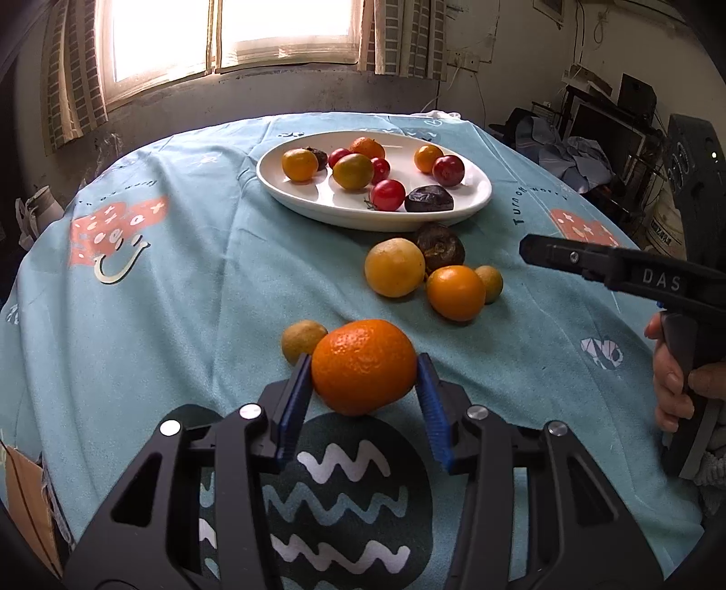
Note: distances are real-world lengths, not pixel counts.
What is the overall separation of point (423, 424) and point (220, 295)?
14.9 centimetres

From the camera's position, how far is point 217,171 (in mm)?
299

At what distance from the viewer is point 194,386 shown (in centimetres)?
12.3

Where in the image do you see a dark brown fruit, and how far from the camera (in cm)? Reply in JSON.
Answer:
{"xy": [439, 247], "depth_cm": 19.5}

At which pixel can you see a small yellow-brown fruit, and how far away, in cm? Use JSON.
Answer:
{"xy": [301, 340], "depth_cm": 13.7}

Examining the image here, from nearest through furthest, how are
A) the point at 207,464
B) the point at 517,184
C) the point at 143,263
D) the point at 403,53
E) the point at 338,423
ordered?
the point at 207,464, the point at 338,423, the point at 143,263, the point at 517,184, the point at 403,53

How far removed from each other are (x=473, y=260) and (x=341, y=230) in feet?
0.371

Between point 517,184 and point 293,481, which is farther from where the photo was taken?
point 517,184

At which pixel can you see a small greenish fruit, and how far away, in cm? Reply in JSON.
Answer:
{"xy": [490, 283], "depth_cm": 17.9}

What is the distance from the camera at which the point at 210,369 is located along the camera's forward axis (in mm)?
134

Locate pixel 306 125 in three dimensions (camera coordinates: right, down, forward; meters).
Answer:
(-0.111, -0.325, 0.481)

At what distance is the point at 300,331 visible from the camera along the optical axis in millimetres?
139

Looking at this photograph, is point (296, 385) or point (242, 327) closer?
point (296, 385)

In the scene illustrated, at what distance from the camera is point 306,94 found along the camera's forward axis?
2.845ft

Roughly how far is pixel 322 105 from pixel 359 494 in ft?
3.825

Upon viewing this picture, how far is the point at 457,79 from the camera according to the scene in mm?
933

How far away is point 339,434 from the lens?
12.3 cm

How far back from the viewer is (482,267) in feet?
0.615

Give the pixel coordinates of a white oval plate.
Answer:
(476, 199)

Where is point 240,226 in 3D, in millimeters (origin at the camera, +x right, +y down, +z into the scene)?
(-110, -56, 230)

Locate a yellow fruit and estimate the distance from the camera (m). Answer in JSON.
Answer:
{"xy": [394, 268], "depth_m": 0.168}

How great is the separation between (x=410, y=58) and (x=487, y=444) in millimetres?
1070
